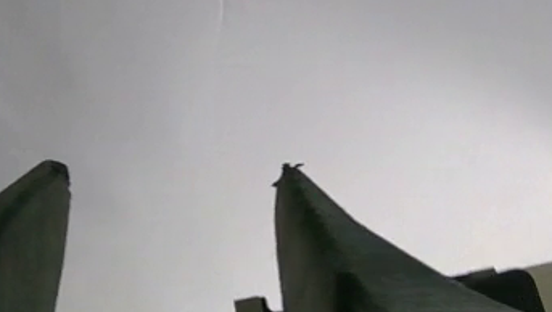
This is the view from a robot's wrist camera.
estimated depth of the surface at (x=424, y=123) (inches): 32
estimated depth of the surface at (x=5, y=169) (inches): 30
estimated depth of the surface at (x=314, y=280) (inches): 4
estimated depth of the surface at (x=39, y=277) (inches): 5
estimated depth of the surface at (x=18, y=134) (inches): 29
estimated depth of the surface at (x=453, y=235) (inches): 34
